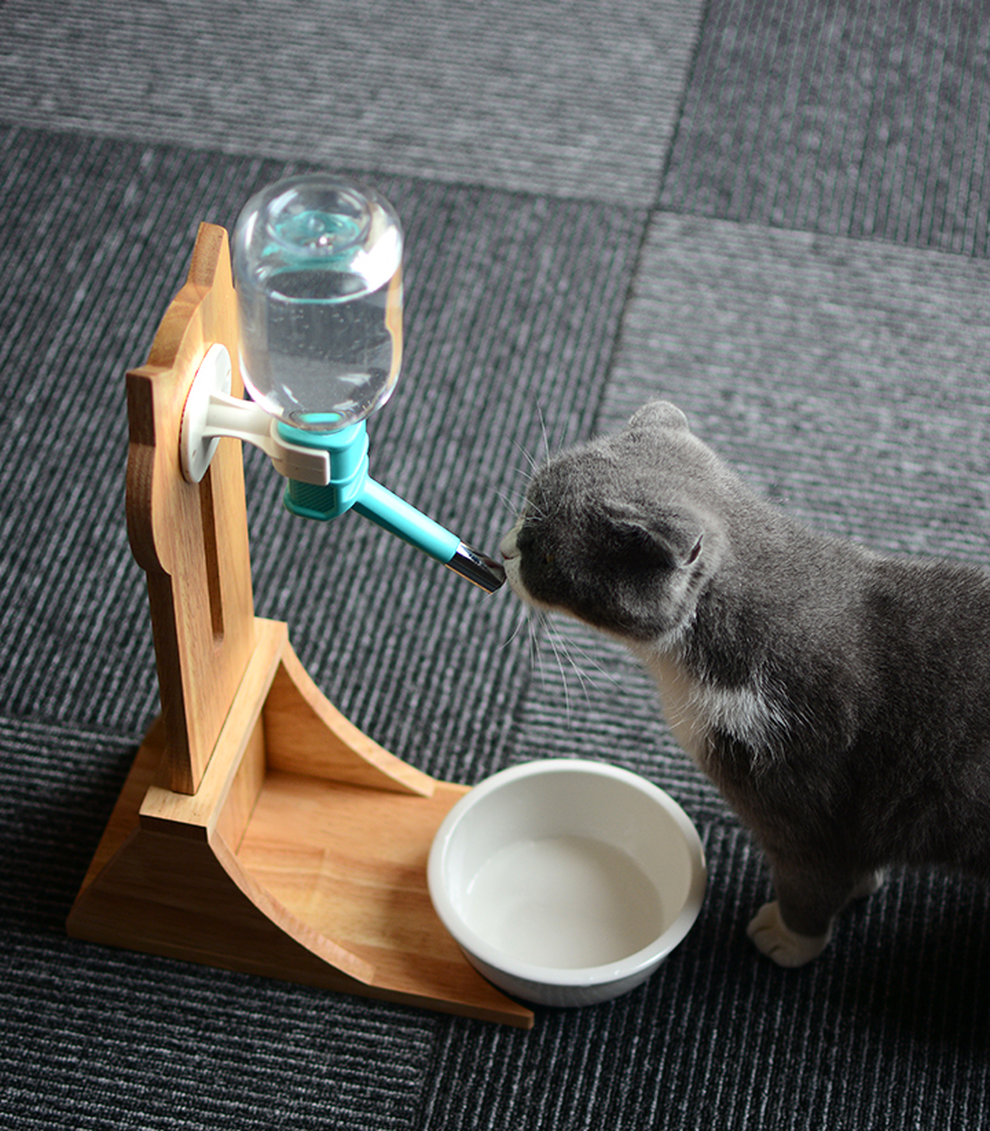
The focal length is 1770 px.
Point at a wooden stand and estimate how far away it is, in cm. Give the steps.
Position in the image: (256, 747)
Edges: (201, 230), (322, 984)
Size in the image = sqrt((322 - 201)^2 + (984 - 230)^2) = 764 px
True size: about 35.2 cm
Distance from the camera = focal length * true size / size in the image = 1770 * 35.2 / 764 = 81.5 cm
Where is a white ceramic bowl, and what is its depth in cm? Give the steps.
Position in the image: (565, 881)
Edges: (428, 875), (703, 884)
Size in the image = sqrt((703 - 428)^2 + (884 - 875)^2) = 275 px
True size: about 13.2 cm
Distance from the camera = focal length * true size / size in the image = 1770 * 13.2 / 275 = 85.0 cm
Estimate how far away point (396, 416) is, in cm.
107.2
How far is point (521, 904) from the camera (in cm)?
84.8
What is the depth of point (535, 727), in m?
0.933
